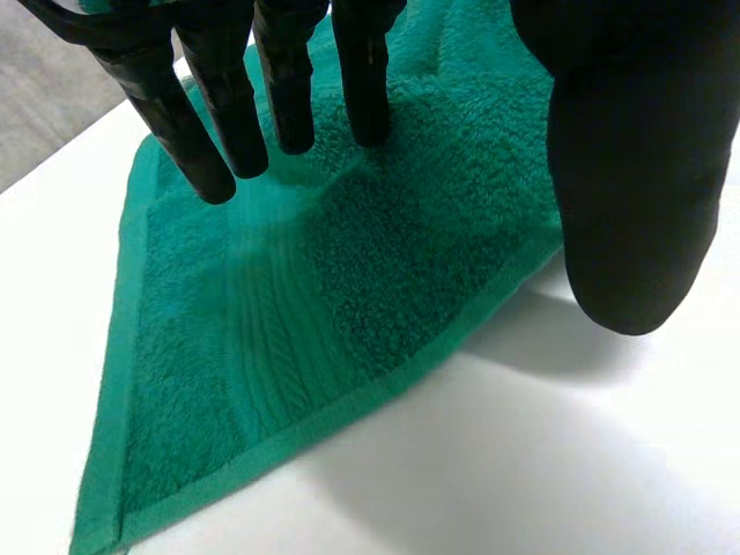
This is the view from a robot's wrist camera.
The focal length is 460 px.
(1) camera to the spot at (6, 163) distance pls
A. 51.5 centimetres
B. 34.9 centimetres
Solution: A
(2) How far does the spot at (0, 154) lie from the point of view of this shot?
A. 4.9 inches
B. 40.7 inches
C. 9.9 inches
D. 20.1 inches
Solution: D
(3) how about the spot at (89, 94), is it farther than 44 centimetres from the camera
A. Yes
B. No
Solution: A
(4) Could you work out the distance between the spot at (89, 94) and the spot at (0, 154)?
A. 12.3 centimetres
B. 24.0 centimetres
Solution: A
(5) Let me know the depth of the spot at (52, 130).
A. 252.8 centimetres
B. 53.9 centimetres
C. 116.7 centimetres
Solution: B
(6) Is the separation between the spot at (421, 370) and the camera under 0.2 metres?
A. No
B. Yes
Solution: B
